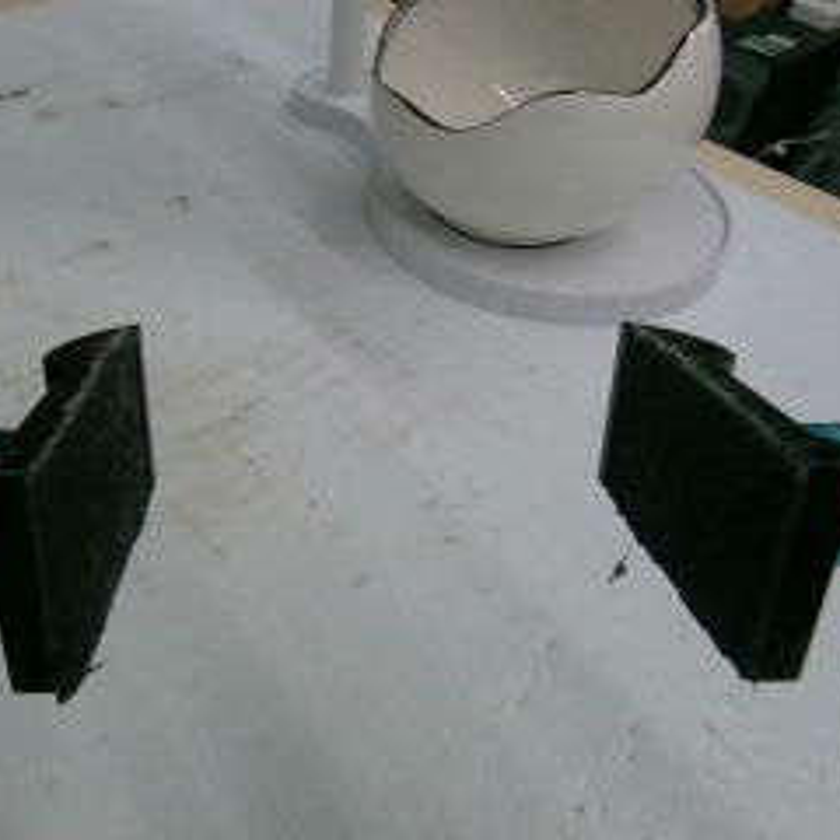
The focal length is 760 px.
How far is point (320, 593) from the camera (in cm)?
21.9
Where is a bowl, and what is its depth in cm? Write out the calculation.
Pixel: (533, 166)
Opposite edges: (372, 122), (708, 122)
Span in pixels = 708 - 372 = 336 px
True span ~ 12.5 cm
Depth = focal length * true span / span in pixels = 760 * 12.5 / 336 = 28.3 cm
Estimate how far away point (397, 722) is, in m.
0.193
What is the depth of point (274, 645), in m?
0.207
